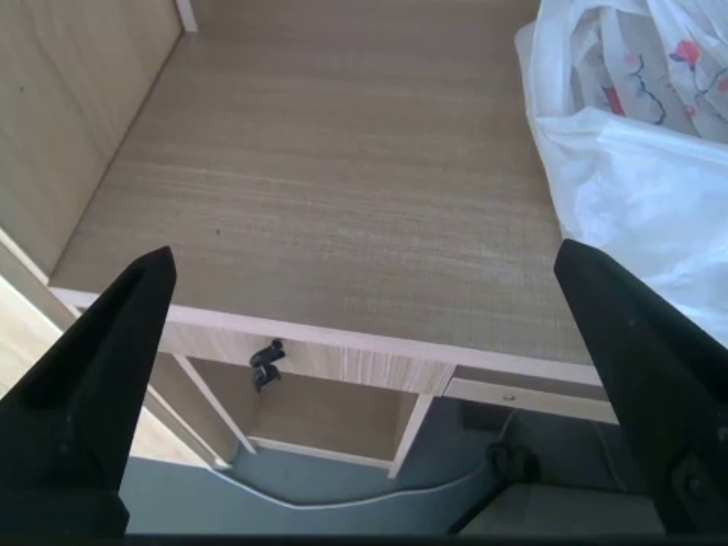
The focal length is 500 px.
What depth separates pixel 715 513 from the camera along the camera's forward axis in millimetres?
80

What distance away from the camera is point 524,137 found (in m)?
0.472

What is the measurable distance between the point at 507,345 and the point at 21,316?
1.252ft

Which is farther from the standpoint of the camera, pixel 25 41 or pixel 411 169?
pixel 411 169

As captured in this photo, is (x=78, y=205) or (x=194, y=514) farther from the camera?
(x=194, y=514)

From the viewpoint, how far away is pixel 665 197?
313 mm

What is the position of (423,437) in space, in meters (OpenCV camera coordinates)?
(0.122, 0.341, 1.040)

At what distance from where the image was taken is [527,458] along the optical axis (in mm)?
1028

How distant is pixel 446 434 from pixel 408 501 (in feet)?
0.506

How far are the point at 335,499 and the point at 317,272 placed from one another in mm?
745

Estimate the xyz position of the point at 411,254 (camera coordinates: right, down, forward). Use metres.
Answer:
(0.036, -0.014, 0.394)

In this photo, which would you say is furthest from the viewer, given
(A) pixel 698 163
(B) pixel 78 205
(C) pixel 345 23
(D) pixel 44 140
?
(C) pixel 345 23

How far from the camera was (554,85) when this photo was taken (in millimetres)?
375

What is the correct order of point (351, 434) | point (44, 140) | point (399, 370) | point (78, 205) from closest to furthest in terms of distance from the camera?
point (44, 140) → point (78, 205) → point (399, 370) → point (351, 434)

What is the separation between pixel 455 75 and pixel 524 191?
0.162 metres

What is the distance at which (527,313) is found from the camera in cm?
37.1

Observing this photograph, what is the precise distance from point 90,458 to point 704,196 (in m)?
0.334

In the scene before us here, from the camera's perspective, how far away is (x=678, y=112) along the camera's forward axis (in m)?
0.488

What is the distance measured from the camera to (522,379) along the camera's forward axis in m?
0.451

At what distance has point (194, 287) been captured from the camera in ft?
1.203

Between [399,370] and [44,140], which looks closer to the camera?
[44,140]

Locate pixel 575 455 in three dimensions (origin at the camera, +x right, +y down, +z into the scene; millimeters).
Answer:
(422, 368, 1037)

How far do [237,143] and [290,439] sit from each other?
0.618 metres
